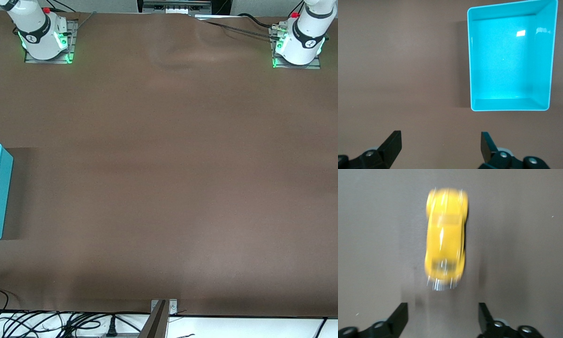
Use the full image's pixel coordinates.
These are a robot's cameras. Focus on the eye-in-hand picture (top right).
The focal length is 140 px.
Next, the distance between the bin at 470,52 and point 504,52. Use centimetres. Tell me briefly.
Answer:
Going straight from the bin at 470,52 to point 504,52 covers 15.8 cm.
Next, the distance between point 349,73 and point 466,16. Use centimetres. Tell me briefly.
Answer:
Going straight from point 349,73 to point 466,16 covers 56.4 cm.
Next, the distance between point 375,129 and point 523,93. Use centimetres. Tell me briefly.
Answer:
Going straight from point 375,129 to point 523,93 covers 67.9 cm.
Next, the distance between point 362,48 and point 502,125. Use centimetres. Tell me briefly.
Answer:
Going straight from point 362,48 to point 502,125 covers 66.9 cm.
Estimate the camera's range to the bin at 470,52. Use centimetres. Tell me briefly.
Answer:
In this image, the depth of the bin at 470,52 is roughly 41.8 cm.
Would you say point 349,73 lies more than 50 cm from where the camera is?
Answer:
yes
